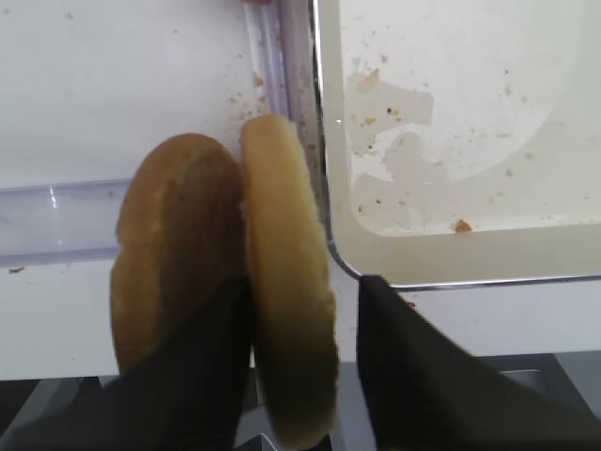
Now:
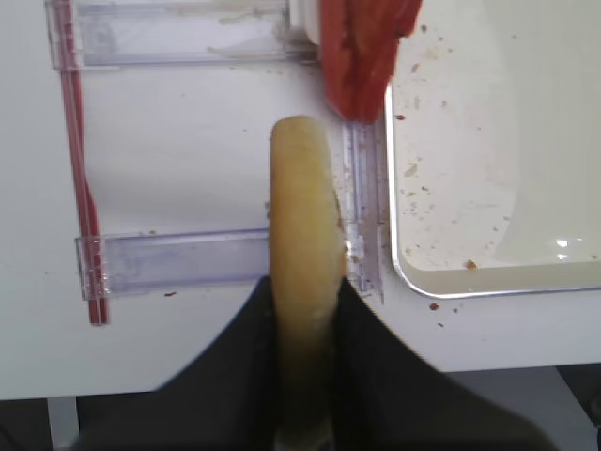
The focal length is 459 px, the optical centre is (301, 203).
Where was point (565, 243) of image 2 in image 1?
out of view
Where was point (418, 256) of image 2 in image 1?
[378, 215]
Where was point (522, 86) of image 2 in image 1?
out of view
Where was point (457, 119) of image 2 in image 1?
out of view
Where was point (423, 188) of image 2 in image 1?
[388, 111]
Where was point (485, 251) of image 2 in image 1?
[489, 206]
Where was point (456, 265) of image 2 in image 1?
[440, 228]
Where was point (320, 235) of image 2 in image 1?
moved
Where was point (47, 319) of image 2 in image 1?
out of view
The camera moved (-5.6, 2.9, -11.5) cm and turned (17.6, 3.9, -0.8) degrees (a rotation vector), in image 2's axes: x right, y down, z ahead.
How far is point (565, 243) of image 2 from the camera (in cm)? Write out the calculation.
In image 1: out of view, so can't triangulate
Depth by eye ≈ 30.2 cm
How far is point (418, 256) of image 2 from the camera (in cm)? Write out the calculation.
In image 1: (378, 215)
Lens distortion: small
Without the rotation = (378, 215) rotated by (-17.6, -3.9, 0.8) degrees = (348, 362)
Shift in y = 362 − 256 = 106 px
Pixels from centre = 362 − 203 = 159 px
Depth = (focal length × move down − pixels from centre × move ahead) / shift = (459 × 2.9 − 159 × (-11.5)) / 106 = (1331.1 − (-1828.5)) / 106 = 3159.6 / 106 = 29.8 cm
